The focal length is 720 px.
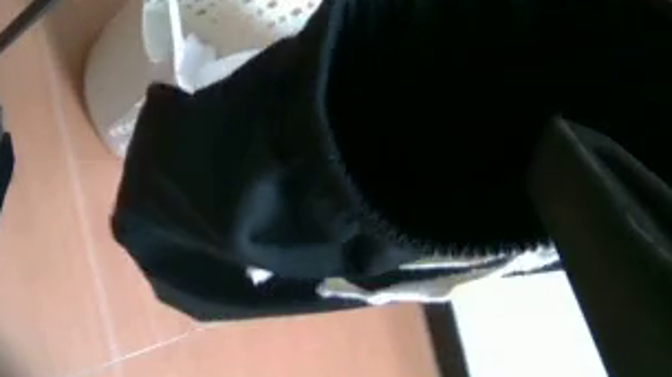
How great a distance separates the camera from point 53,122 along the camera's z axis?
122.2 cm

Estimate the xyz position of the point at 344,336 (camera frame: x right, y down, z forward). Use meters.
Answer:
(0.013, 0.326, 1.612)

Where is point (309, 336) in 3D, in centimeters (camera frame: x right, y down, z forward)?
(-6.1, 31.4, 153.7)

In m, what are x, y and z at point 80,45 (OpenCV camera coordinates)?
(-0.481, -0.271, 1.290)

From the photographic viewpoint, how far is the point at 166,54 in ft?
3.428

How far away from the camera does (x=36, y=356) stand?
3.669 ft

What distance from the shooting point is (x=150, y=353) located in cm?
126.8

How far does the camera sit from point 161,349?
128.5 centimetres

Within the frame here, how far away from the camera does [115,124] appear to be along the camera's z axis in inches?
47.39

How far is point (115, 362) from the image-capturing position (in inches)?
47.86

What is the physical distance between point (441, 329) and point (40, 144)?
1.053 metres

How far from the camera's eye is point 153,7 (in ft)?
3.445

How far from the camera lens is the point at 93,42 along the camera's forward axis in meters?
1.313

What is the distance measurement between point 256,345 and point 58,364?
0.422 meters
